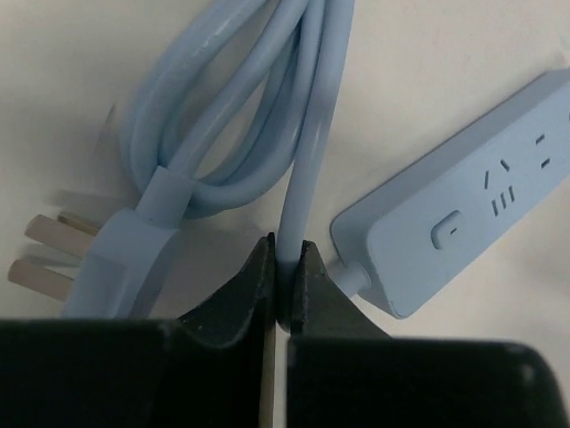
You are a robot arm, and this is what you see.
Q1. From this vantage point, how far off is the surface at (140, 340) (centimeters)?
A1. Roughly 3.4 cm from the viewpoint.

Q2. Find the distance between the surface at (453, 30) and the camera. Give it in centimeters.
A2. Maybe 18.5 cm.

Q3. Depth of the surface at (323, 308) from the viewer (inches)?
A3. It's 3.5 in away.

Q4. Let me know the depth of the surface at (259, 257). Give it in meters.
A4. Approximately 0.124 m.

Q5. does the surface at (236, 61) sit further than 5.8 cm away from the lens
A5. yes

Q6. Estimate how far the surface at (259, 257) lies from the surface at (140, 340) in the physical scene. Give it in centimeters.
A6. The distance is about 8.9 cm.

